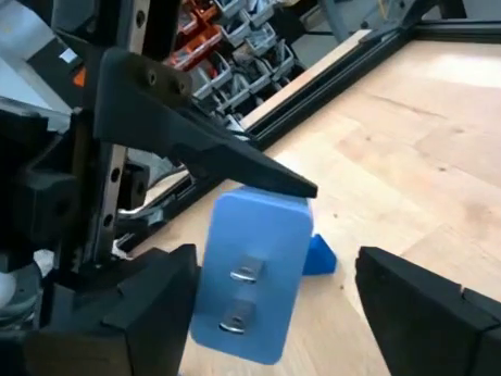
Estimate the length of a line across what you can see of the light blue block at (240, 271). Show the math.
Real size ≈ 2.7 cm
Opposite edges: (204, 264), (298, 284)
Size in pixels = sqrt((298 - 204)^2 + (284 - 264)^2) = 96 px
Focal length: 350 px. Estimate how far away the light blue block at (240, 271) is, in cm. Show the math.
Depth = focal length * real size / size in pixels = 350 * 2.7 / 96 = 9.8 cm
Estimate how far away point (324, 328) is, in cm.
26.3
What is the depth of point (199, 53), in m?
2.01
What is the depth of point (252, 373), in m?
0.27
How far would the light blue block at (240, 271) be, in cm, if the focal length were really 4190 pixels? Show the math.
Depth = focal length * real size / size in pixels = 4190 * 2.7 / 96 = 117.8 cm
